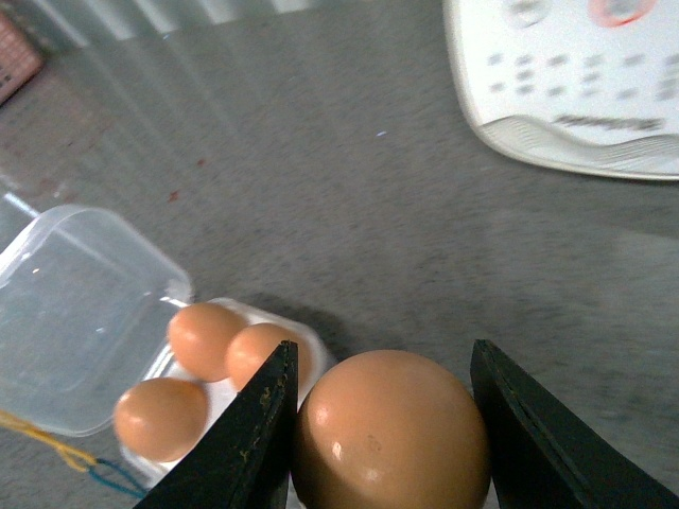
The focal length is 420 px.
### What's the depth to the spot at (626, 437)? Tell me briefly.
Estimated at 6.8 inches.

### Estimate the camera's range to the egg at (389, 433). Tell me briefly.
Estimated at 3.0 inches.

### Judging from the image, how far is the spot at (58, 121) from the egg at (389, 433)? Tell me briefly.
Around 33.0 inches.

